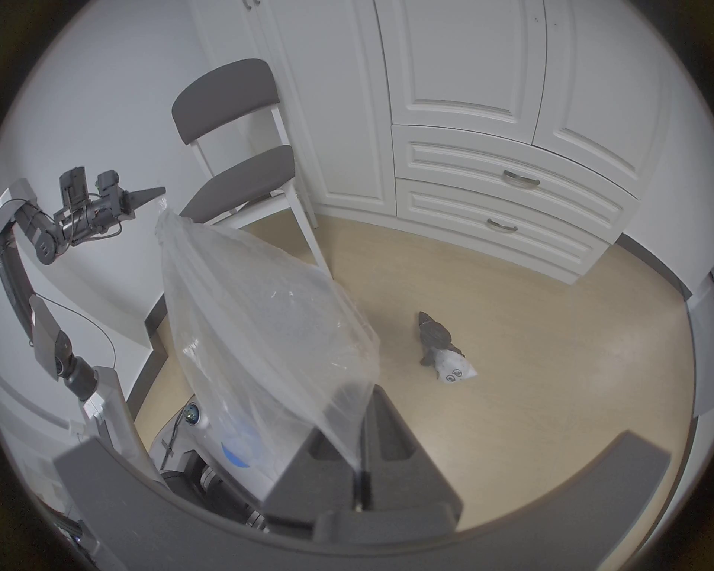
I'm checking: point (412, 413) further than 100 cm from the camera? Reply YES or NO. NO
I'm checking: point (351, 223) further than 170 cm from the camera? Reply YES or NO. NO
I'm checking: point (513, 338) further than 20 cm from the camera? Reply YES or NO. YES
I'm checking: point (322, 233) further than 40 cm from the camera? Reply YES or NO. YES
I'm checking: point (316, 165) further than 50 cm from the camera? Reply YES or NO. YES
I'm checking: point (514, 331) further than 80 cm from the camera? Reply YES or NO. NO
